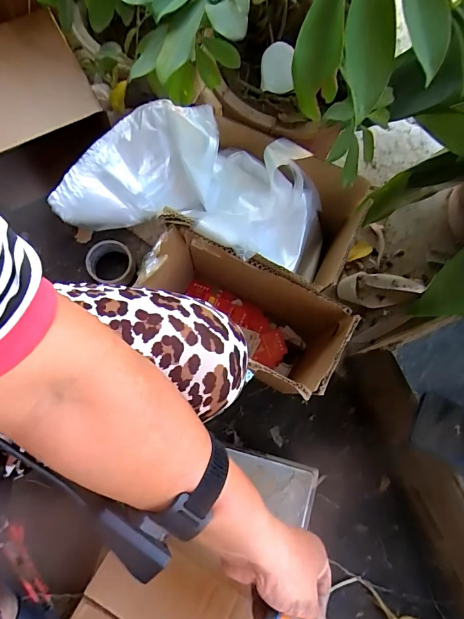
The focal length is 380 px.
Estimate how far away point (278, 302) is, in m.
0.558
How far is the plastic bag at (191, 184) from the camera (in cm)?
58.1
